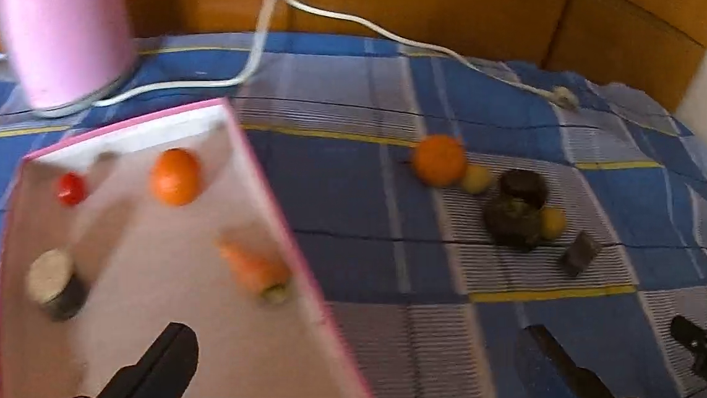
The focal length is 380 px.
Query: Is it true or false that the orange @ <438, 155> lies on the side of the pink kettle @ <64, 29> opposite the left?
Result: True.
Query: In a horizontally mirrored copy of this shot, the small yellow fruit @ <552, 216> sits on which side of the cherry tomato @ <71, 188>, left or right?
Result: Left.
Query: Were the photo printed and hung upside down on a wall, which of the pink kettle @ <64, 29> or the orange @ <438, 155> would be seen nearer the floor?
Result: The pink kettle.
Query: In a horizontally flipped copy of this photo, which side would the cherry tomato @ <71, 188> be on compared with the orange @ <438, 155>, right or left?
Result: Right.
